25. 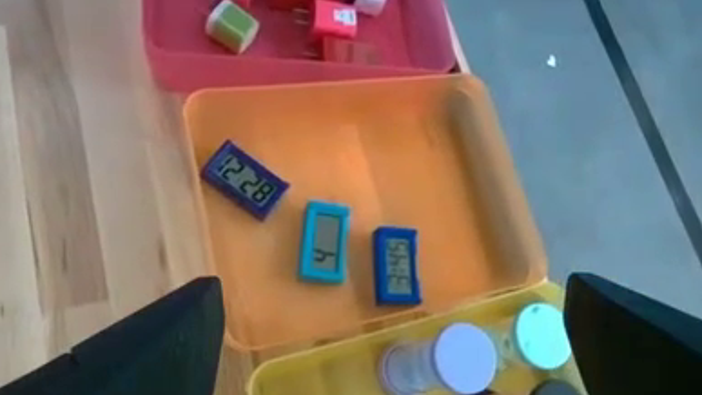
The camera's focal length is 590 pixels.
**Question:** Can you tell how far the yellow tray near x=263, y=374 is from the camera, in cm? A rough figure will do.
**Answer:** 38

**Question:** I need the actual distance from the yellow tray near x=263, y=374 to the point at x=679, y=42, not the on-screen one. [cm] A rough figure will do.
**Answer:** 226

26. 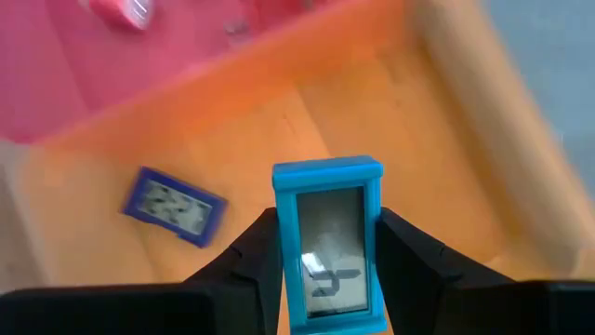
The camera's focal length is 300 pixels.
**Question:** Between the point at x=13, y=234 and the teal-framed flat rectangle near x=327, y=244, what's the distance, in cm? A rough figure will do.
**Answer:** 25

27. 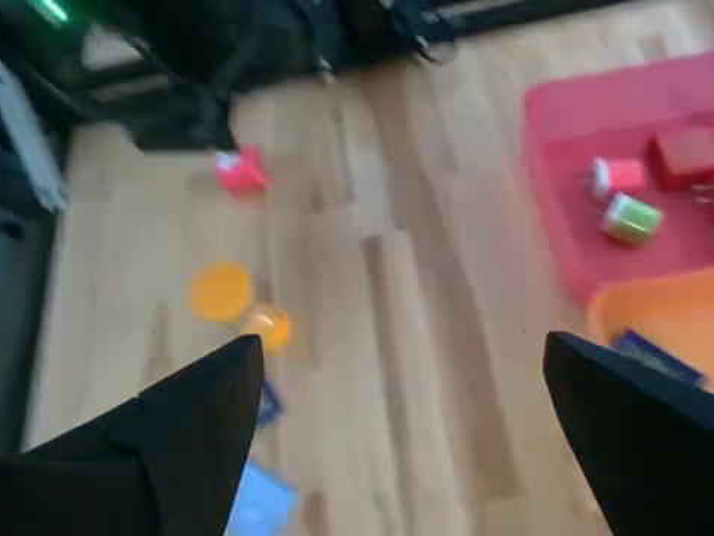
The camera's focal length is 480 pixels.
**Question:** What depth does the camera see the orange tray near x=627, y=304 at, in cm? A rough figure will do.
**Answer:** 35

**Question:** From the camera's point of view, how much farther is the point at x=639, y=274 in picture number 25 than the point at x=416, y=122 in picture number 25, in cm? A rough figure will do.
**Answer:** 113

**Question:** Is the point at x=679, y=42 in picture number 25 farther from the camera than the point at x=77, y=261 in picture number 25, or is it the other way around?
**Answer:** point at x=679, y=42 in picture number 25

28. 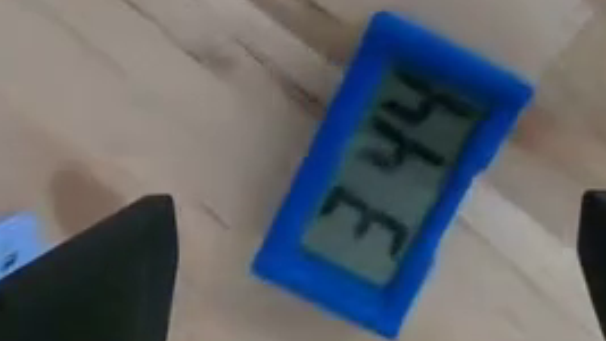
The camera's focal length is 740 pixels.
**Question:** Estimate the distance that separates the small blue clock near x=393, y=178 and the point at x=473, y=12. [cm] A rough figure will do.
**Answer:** 4

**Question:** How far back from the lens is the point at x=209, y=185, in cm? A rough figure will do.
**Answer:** 17

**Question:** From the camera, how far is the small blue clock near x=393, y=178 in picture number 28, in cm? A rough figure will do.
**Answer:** 15

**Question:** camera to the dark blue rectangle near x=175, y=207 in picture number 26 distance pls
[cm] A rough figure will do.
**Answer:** 20

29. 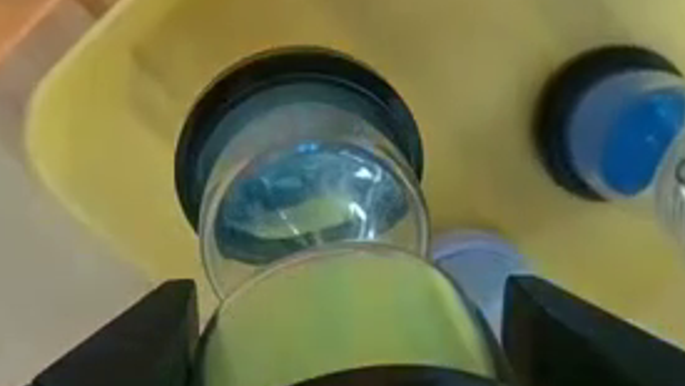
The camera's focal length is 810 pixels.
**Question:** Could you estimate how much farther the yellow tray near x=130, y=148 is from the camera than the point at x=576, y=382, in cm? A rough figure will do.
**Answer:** 14

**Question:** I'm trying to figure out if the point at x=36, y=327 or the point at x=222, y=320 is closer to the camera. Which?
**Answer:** point at x=222, y=320

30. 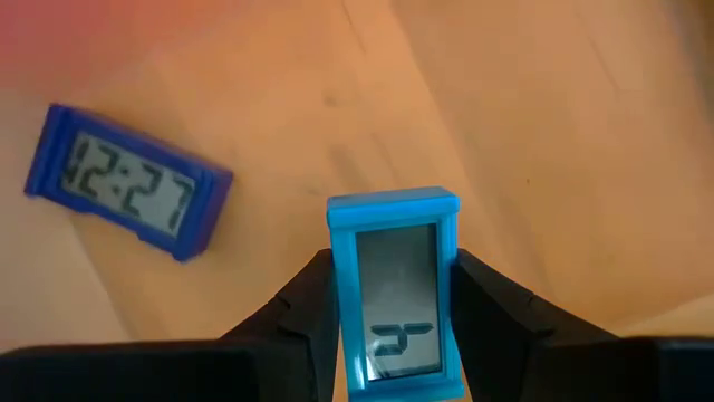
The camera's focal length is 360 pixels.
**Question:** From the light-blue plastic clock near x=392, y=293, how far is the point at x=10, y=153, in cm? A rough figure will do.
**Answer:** 16

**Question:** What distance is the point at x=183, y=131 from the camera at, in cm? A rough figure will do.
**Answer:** 14

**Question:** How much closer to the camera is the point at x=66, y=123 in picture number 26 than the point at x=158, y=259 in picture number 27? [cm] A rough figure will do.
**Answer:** 25

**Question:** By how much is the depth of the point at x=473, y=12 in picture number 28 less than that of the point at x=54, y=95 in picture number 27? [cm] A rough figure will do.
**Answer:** 38

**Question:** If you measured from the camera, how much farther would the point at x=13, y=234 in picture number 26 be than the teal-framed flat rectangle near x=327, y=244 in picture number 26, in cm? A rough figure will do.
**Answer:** 12

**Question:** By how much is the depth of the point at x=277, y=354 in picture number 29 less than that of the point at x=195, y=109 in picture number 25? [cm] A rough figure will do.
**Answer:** 35

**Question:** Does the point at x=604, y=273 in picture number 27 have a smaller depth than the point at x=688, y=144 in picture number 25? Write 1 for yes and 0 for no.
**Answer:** 1

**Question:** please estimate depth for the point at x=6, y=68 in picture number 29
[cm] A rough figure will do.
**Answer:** 22

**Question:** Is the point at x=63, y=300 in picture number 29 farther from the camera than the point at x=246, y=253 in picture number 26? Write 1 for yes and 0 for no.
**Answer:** 1

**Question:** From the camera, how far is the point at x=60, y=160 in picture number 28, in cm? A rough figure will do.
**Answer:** 18

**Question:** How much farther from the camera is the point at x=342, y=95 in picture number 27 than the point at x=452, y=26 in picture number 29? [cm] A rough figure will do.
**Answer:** 29

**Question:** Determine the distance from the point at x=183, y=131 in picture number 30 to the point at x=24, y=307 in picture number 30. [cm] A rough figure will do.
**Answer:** 10

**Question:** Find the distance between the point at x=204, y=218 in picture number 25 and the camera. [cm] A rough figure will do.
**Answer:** 45

